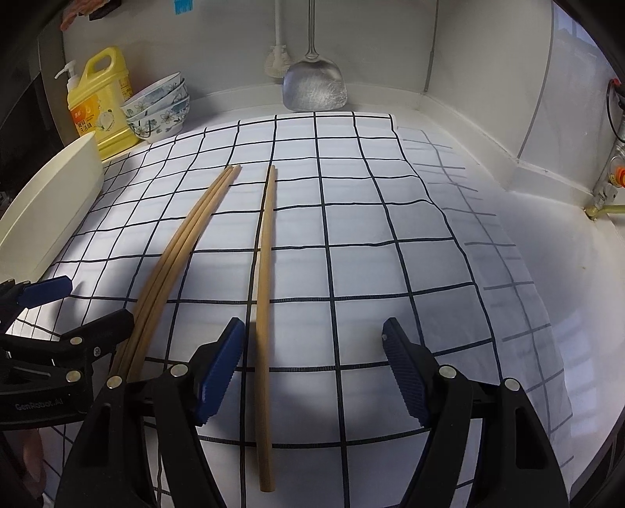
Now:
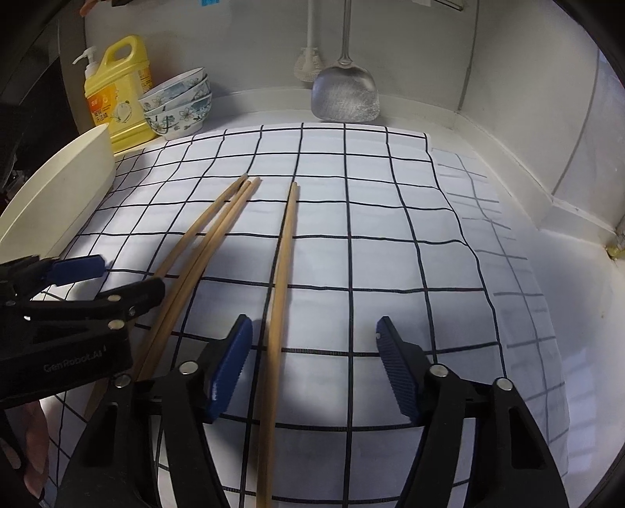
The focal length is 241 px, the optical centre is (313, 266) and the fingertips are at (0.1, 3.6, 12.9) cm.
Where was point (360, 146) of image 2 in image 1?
[330, 130]
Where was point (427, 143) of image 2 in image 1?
[393, 123]
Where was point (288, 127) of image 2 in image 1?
[263, 120]
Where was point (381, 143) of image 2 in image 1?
[349, 126]
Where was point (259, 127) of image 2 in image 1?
[237, 123]
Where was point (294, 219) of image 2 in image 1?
[274, 195]
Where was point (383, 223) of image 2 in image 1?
[353, 191]
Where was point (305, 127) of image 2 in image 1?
[278, 119]
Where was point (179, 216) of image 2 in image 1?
[169, 204]
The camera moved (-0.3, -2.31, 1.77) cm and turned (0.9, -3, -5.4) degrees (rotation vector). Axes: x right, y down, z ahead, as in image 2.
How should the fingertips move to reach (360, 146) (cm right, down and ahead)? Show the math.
Match in image 1: (330, 130)
Lens distortion: too large to triangulate
Depth: about 22.9 cm
Right of the camera: about 4.9 cm
Down from the camera: about -12.7 cm
Offset = (right, down, depth) - fingertips = (4.9, -12.7, 22.9) - (0.1, 3.6, 12.9) = (4.8, -16.3, 10.0) cm
Between the fingers? no
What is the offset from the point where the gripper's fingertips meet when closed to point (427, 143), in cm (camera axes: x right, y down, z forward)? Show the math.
Match in image 1: (393, 123)
Lens distortion: too large to triangulate
Depth: about 22.5 cm
Right of the camera: about 13.0 cm
Down from the camera: about -13.9 cm
Offset = (right, down, depth) - fingertips = (13.0, -13.9, 22.5) - (0.1, 3.6, 12.9) = (12.9, -17.5, 9.6) cm
Between the fingers? no
